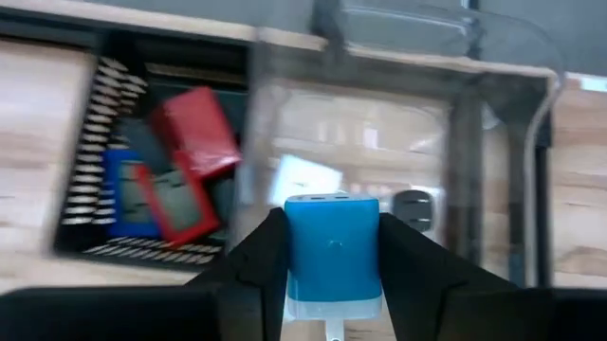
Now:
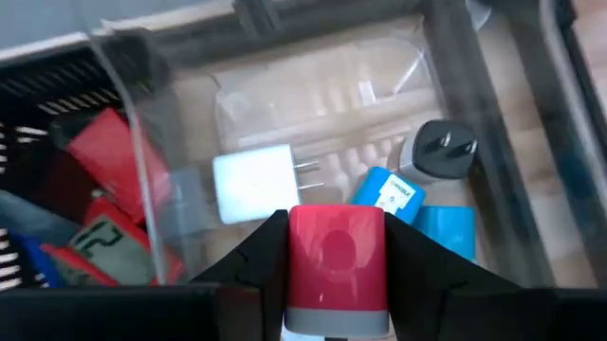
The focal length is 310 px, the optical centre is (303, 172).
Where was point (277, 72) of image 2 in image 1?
[333, 105]
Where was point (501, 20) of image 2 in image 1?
[502, 130]
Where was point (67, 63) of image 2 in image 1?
[195, 46]
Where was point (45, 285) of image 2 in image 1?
[110, 200]
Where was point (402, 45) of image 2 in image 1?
[429, 120]
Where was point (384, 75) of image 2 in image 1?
[409, 136]
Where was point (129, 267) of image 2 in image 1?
[179, 209]
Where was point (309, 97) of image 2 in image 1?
[350, 132]
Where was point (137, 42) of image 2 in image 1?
[251, 50]
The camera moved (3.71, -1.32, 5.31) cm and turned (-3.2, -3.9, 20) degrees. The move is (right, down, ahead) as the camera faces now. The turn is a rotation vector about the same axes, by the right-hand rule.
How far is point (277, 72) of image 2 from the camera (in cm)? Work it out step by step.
Match in image 1: (333, 105)
Lens distortion: small
Without the rotation = (333, 105) rotated by (3.2, 3.9, -20) degrees = (326, 76)
Shift in x = 326 - 277 = 49 px
Pixels from centre = 326 - 303 = 23 px
Depth = (focal length * move right - pixels from centre * move ahead) / shift = (310 * 3.71 - 23 * 5.31) / 49 = (1150.1 - 122.13) / 49 = 1027.97 / 49 = 21.0 cm
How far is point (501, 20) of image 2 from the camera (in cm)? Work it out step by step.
Match in image 1: (502, 130)
Lens distortion: small
Without the rotation = (502, 130) rotated by (3.2, 3.9, -20) degrees = (505, 36)
Shift in y = 36 - 20 = 16 px
Pixels from centre = 36 - 172 = -136 px
Depth = (focal length * move down - pixels from centre * move ahead) / shift = (310 * (-1.32) - (-136) * 5.31) / 16 = (-409.2 - (-722.16)) / 16 = 312.96 / 16 = 19.6 cm
